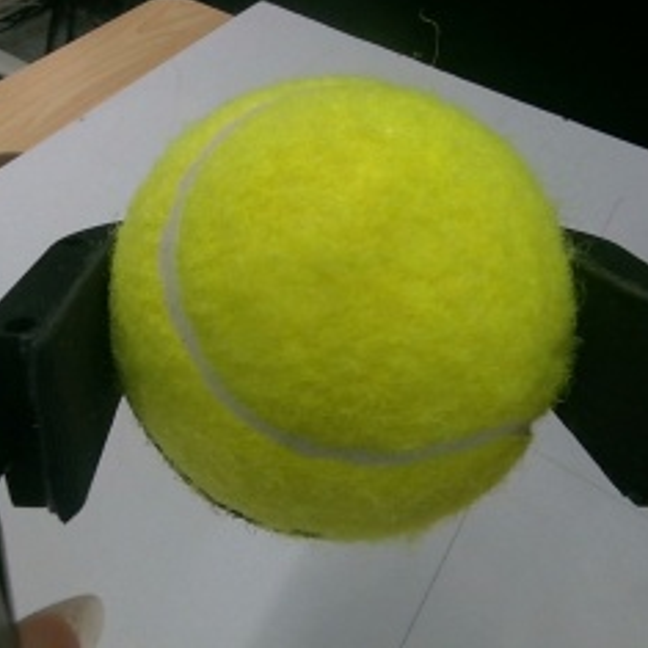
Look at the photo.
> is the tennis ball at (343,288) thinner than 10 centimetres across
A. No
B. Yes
B
